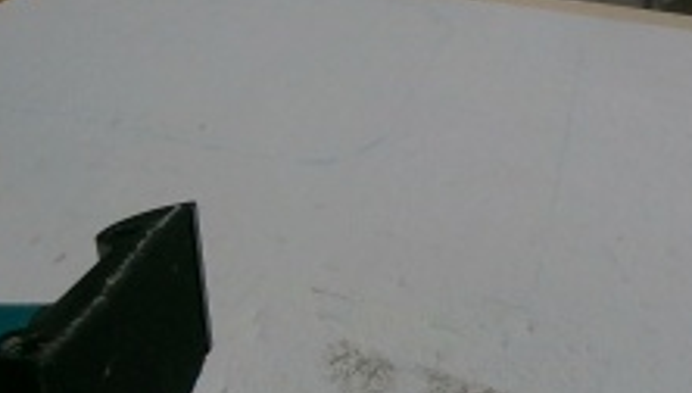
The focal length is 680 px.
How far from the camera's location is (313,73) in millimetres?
332

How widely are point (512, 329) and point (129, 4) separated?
313 mm

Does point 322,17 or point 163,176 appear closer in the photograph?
point 163,176

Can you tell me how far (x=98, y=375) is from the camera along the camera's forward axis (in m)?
0.072

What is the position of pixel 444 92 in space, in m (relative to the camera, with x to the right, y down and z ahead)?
(0.046, -0.049, 0.314)

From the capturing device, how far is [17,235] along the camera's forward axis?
23.6cm

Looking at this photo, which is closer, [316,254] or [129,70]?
[316,254]

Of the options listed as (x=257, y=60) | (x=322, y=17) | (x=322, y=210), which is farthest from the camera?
(x=322, y=17)

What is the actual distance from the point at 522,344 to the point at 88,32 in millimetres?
292

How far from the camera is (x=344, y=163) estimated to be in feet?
0.874

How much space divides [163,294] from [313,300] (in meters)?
0.122

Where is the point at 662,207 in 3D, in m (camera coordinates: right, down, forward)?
(0.116, 0.004, 0.240)

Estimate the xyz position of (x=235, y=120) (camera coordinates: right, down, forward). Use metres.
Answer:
(-0.046, -0.033, 0.296)

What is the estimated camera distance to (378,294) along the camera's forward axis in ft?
0.682

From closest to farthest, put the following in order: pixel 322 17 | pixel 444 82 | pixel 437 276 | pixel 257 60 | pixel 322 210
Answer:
pixel 437 276
pixel 322 210
pixel 444 82
pixel 257 60
pixel 322 17

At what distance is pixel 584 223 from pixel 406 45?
159mm

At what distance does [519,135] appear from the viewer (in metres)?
0.281

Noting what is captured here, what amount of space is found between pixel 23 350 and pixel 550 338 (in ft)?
0.515

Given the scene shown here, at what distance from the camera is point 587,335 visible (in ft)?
0.629

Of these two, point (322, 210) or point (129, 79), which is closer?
point (322, 210)

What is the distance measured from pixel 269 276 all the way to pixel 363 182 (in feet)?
0.195

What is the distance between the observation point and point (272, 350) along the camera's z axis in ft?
0.629

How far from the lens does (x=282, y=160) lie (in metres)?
0.270
